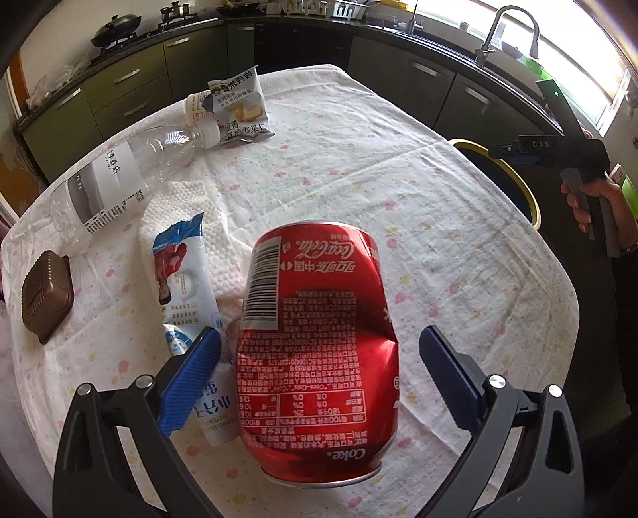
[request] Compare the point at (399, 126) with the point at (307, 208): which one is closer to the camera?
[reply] the point at (307, 208)
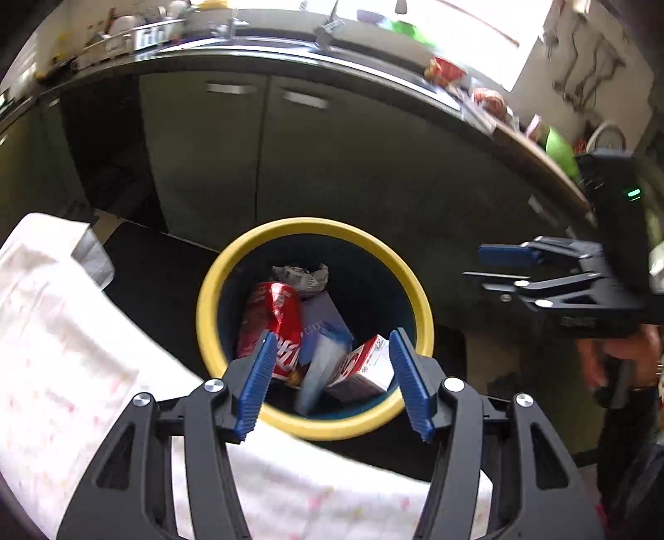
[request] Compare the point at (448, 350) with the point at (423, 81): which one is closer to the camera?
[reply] the point at (423, 81)
